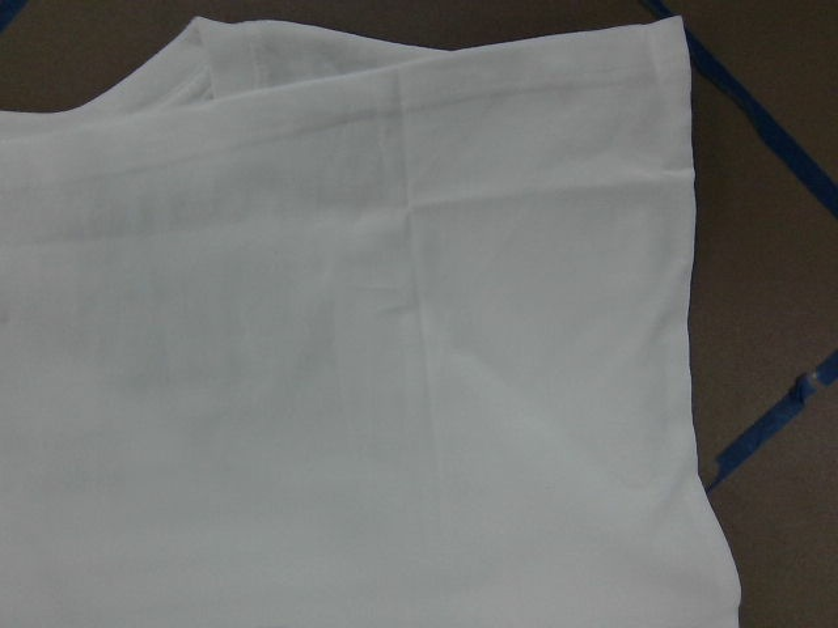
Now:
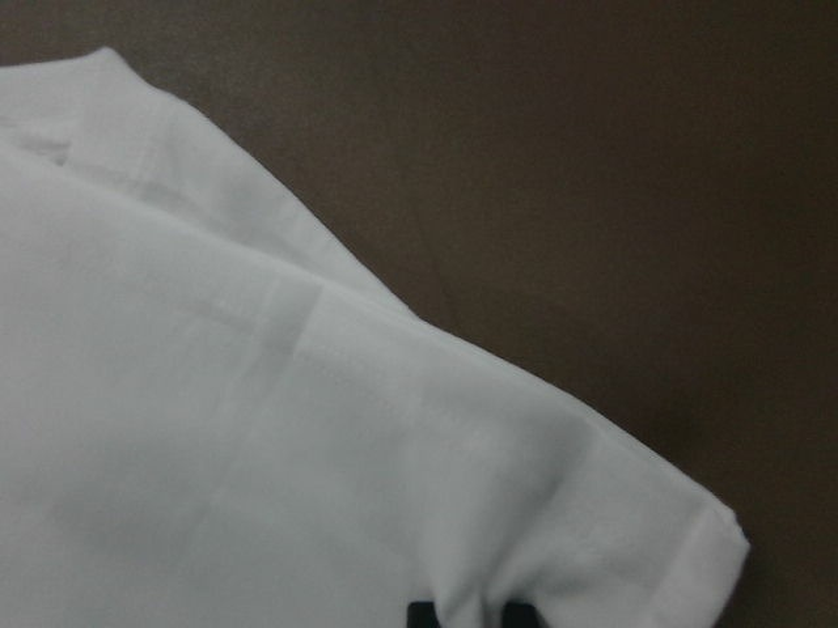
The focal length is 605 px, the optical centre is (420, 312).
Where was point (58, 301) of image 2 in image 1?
[97, 299]
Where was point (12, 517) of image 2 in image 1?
[42, 407]
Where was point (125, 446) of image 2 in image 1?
[115, 394]
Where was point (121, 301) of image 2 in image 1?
[133, 314]
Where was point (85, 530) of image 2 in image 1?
[82, 429]
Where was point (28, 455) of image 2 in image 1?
[58, 377]
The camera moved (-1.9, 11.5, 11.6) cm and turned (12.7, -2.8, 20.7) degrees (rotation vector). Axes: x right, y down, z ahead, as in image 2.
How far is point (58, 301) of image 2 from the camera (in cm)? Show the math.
Match in image 1: (97, 299)
Lens distortion: small
With the camera's turn undone = (97, 299) rotated by (-12.7, 2.8, -20.7) degrees = (162, 544)
Shift in y = 544 - 301 = 243 px
Pixels from centre = 544 - 312 = 232 px
Depth = (focal length * move down - pixels from centre * move ahead) / shift = (605 * 11.5 - 232 * 11.6) / 243 = (6957.5 - 2691.2) / 243 = 4266.3 / 243 = 17.6 cm
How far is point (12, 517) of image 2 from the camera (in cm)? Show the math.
Match in image 1: (42, 407)
Lens distortion: small
With the camera's turn undone = (42, 407) rotated by (-12.7, 2.8, -20.7) degrees = (136, 678)
Shift in y = 678 - 517 = 161 px
Pixels from centre = 678 - 312 = 366 px
Depth = (focal length * move down - pixels from centre * move ahead) / shift = (605 * 11.5 - 366 * 11.6) / 161 = (6957.5 - 4245.6) / 161 = 2711.9 / 161 = 16.8 cm
